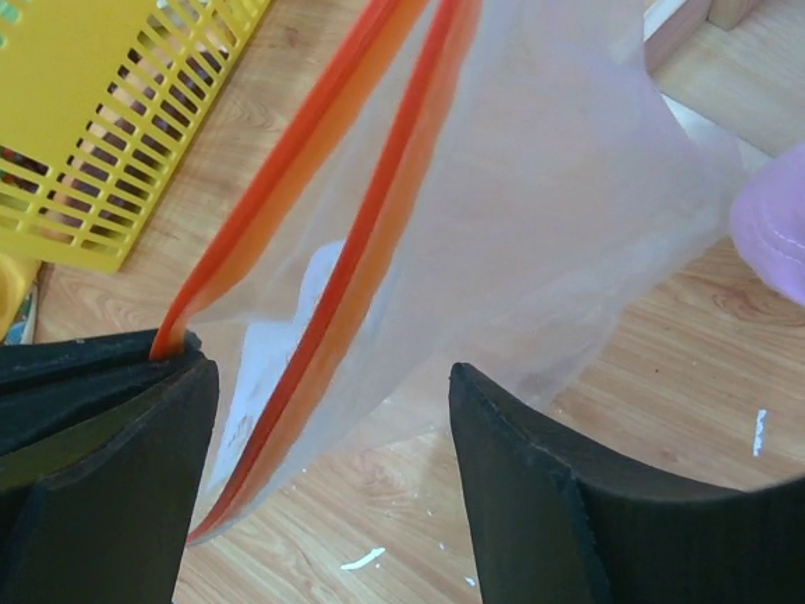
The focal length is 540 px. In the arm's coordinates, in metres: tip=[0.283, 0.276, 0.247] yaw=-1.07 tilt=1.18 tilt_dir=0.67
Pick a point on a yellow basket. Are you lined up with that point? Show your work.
Yellow basket: at (66, 89)
Where the gripper would land if it went straight down: (473, 428)
Error right in the picture: about -0.241 m
Error up in the picture: about 0.224 m
Picture right, in the arm's axes = (cos(yaw), sin(yaw)) = (cos(-1.07), sin(-1.07)) = (0.480, -0.877)
Picture up, in the arm's axes = (-sin(yaw), cos(yaw)) = (0.877, 0.480)
Move = error right * picture right + error up * picture up = -0.241 * (0.480, -0.877) + 0.224 * (0.877, 0.480) = (0.081, 0.319) m
Target = tip + move = (0.283, 0.276) + (0.081, 0.319) = (0.364, 0.595) m
Distance to move = sqrt(0.081^2 + 0.319^2) = 0.329 m
Lined up (within 0.02 m)? 0.329 >= 0.02, so no
